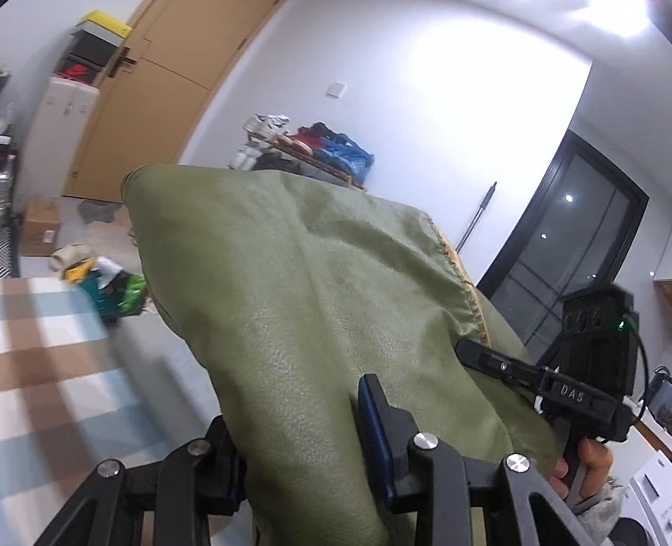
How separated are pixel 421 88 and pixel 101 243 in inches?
72.91

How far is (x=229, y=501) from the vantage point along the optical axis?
5.5 cm

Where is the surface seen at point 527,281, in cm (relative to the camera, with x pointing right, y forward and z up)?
(102.1, 143.1, -1.6)

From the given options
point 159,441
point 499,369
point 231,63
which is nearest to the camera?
point 499,369

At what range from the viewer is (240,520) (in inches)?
8.76

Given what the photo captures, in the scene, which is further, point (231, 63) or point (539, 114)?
point (231, 63)

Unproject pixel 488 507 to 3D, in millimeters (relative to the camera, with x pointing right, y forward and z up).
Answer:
(42, 57, -59)

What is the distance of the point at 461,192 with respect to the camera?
4.489 feet

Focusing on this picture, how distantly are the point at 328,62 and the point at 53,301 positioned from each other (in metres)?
1.986

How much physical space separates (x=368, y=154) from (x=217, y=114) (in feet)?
4.444

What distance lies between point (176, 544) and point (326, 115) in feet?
6.172

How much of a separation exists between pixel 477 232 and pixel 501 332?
1267mm

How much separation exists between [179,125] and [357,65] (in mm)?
1246

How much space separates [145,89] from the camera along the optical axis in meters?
1.438

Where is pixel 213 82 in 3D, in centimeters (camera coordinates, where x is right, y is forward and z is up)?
(-82.9, 179.2, 138.7)

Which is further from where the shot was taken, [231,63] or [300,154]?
[231,63]

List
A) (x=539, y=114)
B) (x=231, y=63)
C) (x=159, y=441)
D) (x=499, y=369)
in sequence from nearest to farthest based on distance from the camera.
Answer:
1. (x=499, y=369)
2. (x=159, y=441)
3. (x=539, y=114)
4. (x=231, y=63)

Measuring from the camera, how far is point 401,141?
147.7 centimetres

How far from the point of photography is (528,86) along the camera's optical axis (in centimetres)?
123.8

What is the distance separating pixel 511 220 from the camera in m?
1.302

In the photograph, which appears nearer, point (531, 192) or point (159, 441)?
point (159, 441)

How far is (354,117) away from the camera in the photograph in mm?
1580

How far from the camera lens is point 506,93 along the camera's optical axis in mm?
1283
